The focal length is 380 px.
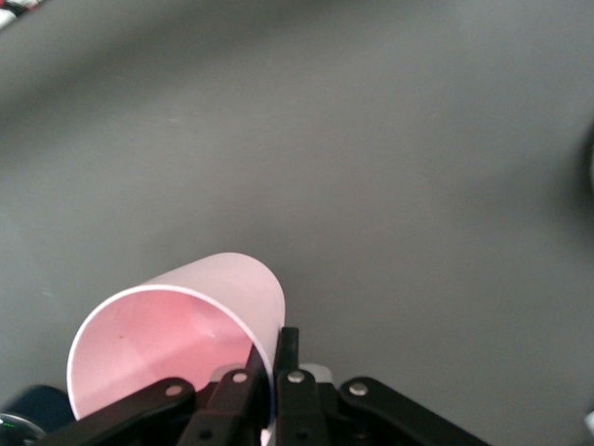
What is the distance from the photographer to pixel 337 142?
0.587m

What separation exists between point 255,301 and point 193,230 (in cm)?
52.7

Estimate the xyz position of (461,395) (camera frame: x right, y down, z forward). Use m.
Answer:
(0.297, 0.311, 0.678)

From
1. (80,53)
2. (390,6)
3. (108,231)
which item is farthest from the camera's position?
(108,231)

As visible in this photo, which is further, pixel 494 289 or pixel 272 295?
pixel 494 289

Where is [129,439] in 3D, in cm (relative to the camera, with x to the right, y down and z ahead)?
(-4.4, 5.7, 9.8)

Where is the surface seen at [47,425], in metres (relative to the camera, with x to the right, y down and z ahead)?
(-0.474, 0.385, 0.707)

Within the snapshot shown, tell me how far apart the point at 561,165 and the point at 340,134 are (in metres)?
0.328

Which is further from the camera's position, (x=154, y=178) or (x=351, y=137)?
(x=154, y=178)

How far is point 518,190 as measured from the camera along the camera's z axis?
57.2 centimetres

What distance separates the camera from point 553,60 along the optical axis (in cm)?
51.9

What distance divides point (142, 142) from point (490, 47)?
1.805ft

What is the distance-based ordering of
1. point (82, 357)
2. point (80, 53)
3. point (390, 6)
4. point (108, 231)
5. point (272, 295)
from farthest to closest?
point (108, 231) > point (80, 53) > point (390, 6) > point (272, 295) > point (82, 357)

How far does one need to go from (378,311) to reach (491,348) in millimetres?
202

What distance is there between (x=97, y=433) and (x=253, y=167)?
54.2 cm

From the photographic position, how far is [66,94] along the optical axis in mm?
623

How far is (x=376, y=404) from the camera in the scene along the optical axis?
10.4cm

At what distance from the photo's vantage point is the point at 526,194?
1.875 feet

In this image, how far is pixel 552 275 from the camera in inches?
23.59

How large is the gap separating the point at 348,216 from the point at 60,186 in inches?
20.24

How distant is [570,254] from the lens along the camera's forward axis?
587 millimetres

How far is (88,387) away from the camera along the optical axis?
0.151 meters

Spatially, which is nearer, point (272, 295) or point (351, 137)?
point (272, 295)
